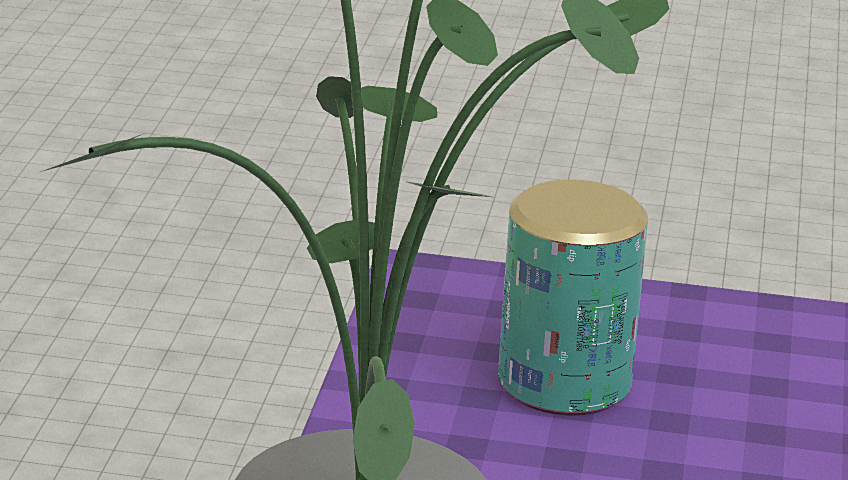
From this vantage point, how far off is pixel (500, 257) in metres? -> around 3.34m
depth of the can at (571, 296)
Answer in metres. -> around 1.25m
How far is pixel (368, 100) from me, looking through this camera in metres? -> around 1.00m
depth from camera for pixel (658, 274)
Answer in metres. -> around 3.32m
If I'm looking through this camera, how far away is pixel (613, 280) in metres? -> around 1.25m
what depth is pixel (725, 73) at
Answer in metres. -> around 3.98m
